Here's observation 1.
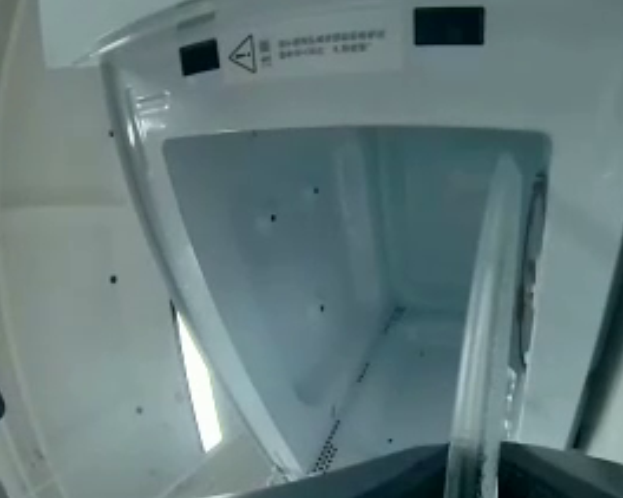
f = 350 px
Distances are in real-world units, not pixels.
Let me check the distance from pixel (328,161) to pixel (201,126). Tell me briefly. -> Looks like 8.2 inches.
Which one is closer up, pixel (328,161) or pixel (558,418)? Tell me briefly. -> That's pixel (558,418).
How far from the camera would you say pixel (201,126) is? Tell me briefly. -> Around 6.5 inches.
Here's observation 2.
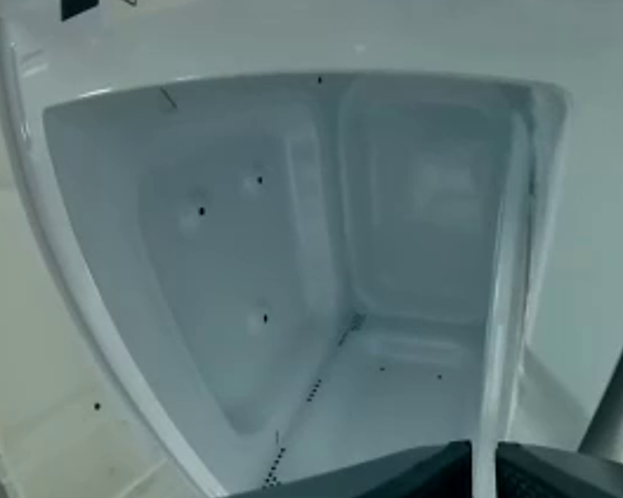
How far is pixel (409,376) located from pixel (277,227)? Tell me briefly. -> About 8.0 inches, straight-line.
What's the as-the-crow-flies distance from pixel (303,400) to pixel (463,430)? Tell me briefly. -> Best guess: 6.1 inches.
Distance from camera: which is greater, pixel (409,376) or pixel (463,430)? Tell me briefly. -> I think pixel (409,376).
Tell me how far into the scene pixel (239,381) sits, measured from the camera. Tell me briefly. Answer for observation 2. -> It's roughly 10.9 inches from the lens.
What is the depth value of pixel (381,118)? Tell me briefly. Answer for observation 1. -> Close to 4.8 inches.
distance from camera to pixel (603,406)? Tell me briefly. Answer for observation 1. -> Estimated at 5.2 inches.
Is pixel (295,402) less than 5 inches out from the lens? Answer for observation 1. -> No.
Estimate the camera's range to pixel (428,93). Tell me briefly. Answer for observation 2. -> Close to 11.6 inches.
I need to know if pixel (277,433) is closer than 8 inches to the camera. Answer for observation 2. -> No.
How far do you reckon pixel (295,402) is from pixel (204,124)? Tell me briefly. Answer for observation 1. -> It comes to 8.7 inches.
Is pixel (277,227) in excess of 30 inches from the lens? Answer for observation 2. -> No.
